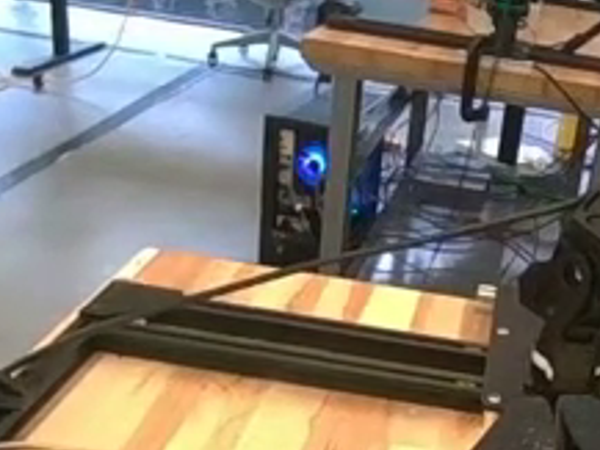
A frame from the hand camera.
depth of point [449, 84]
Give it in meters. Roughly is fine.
The z-distance from the camera to point [449, 84] is 1.84 m.
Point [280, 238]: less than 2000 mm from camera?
nope
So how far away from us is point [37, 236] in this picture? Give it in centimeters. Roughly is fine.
Relative to the camera, point [37, 236] sits at a depth of 298 cm.
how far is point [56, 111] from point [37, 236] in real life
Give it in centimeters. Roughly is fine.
In the real scene, point [37, 236] and point [56, 111] are separated by 129 cm, point to point.
